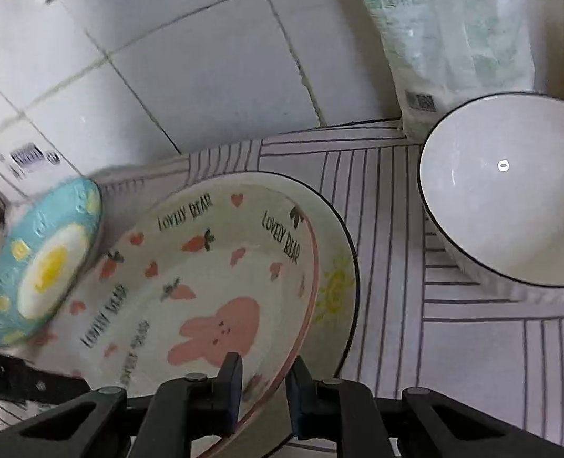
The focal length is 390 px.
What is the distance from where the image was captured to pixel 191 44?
26.5 cm

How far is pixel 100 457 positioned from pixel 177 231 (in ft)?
0.601

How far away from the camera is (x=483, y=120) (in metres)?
0.194

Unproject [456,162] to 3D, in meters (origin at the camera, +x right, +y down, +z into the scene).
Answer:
(0.093, -0.037, 0.192)

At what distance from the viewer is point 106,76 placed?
0.295 meters

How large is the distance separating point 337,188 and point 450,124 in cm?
9.1

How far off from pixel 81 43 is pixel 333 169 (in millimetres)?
229

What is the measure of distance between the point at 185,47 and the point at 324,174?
142 mm

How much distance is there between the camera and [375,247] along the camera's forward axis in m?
0.220

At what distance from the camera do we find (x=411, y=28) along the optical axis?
0.184 m

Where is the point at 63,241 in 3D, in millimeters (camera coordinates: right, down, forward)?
(-229, 8, 366)

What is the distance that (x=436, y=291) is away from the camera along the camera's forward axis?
0.190 metres

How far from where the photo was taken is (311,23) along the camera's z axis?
9.34 inches

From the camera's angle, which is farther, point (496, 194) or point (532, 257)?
point (496, 194)

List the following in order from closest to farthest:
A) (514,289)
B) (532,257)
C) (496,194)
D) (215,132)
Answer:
(514,289) < (532,257) < (496,194) < (215,132)

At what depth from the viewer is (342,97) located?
28.1 cm

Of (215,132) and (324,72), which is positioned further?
(215,132)

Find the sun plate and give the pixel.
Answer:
[337, 288]
